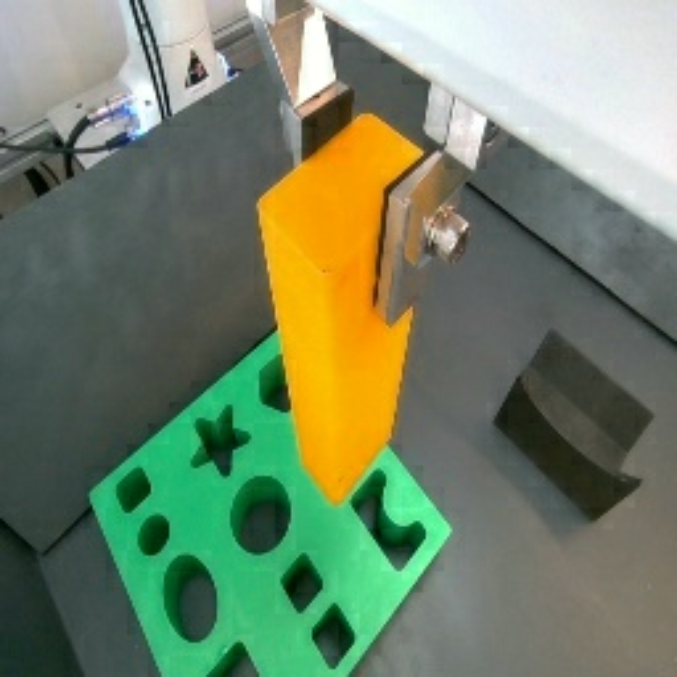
Depth of the green board @ (186, 543) from the viewer?
Answer: ~0.350 m
Give me the depth of the surface at (30, 273).
Answer: ~0.368 m
Would you say the surface at (120, 413) lies more than 0.2 m from where the camera is? True or false?
Answer: True
